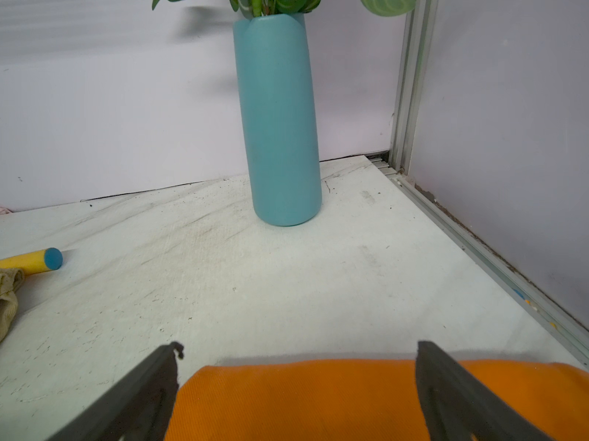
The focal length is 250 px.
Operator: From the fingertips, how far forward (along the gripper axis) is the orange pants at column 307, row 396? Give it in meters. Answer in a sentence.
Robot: Along where the gripper points, the separation between its tips and the orange pants at column 307, row 396 is 0.030 meters.
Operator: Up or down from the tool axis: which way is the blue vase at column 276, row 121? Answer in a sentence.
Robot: In the end effector's frame, pointing straight at the blue vase at column 276, row 121 requires the gripper to move up.
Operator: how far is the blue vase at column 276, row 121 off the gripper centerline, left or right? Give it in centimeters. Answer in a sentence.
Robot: With respect to the gripper tips, the lateral displacement of the blue vase at column 276, row 121 is 2.2 centimeters to the left.
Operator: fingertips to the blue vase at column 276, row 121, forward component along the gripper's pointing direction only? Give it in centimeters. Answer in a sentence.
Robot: Counting only the direction the gripper points, the blue vase at column 276, row 121 is ahead of the jaw tips by 23.5 centimeters.
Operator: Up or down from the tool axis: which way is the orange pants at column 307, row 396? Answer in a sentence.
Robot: In the gripper frame, the vertical direction toward the orange pants at column 307, row 396 is down.
